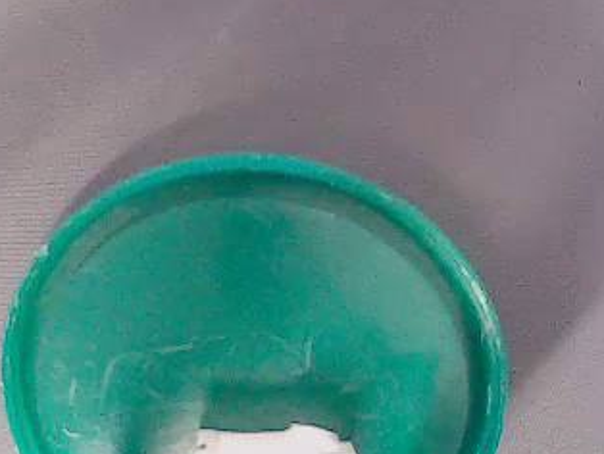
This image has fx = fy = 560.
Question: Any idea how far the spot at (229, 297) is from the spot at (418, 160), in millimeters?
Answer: 36 millimeters

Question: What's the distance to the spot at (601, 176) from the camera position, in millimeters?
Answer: 90 millimeters

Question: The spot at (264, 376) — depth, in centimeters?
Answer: 8.3 centimeters

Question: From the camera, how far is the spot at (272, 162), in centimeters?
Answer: 8.0 centimeters

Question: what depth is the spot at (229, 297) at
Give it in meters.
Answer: 0.082 meters

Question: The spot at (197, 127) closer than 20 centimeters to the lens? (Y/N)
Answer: Y

